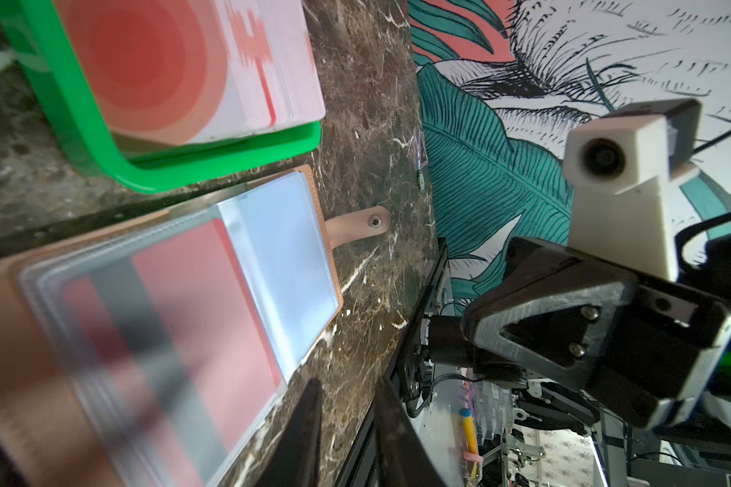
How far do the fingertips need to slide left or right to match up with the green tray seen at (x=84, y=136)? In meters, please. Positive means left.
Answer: +0.055
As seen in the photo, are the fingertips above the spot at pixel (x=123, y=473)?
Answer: yes
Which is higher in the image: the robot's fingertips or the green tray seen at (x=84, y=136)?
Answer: the green tray seen at (x=84, y=136)
